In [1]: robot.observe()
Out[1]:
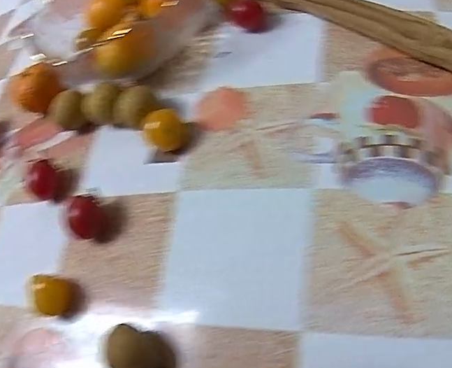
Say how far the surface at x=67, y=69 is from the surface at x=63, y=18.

77 mm

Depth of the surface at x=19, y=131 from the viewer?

291 mm

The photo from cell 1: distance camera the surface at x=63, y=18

288 mm

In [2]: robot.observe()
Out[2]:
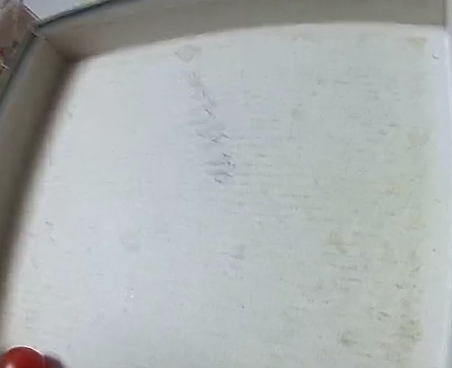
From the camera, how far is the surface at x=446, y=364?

107 mm

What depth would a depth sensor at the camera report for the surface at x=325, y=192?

145 mm

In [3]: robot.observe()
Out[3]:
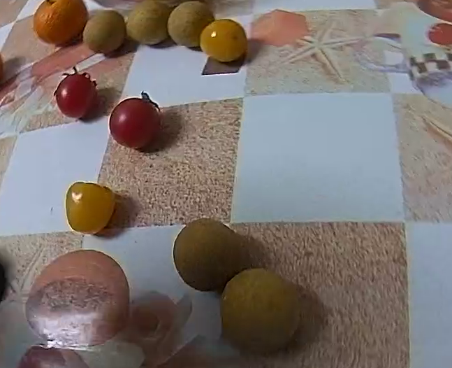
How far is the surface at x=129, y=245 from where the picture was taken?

172 mm

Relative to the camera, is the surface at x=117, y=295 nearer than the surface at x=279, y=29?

Yes

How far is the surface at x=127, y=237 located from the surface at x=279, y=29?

130 mm

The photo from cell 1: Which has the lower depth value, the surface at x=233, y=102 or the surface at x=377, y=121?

The surface at x=377, y=121

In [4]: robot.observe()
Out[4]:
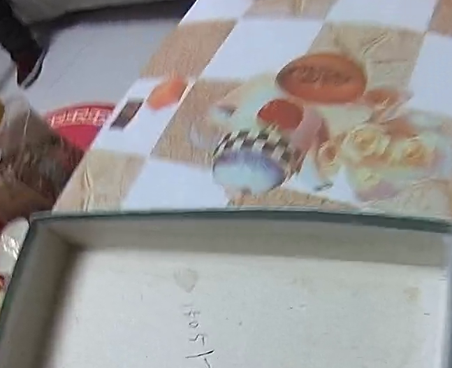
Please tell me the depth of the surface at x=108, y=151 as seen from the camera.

279 mm

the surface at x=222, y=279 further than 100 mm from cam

Yes

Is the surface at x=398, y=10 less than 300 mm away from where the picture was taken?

Yes

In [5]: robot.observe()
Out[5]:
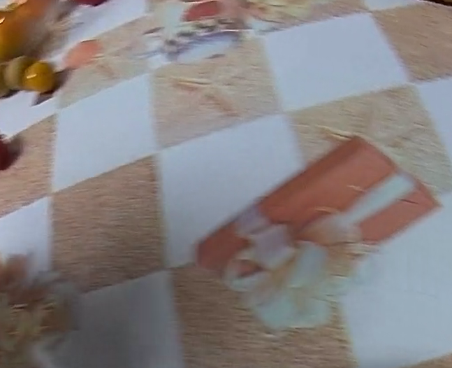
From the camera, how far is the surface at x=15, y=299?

201 mm

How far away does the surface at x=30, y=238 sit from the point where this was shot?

217 mm

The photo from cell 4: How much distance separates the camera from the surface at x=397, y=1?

256 mm

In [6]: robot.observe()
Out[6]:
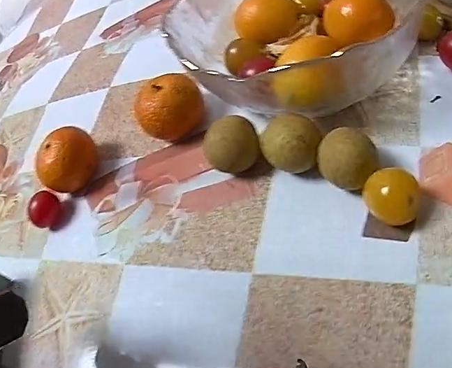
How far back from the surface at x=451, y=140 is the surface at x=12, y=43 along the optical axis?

283 mm

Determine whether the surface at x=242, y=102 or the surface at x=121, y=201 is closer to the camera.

The surface at x=242, y=102

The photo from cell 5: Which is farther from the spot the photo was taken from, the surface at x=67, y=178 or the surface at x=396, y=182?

The surface at x=67, y=178

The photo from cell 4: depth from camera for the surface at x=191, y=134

254 mm

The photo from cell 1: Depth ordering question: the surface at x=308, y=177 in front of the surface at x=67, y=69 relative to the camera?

Yes

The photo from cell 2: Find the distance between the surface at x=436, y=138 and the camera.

139 mm

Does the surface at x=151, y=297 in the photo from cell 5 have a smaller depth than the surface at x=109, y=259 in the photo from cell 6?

Yes

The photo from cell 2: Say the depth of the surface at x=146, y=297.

153 mm

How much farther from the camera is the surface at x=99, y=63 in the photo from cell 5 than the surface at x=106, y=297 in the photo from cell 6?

77 mm

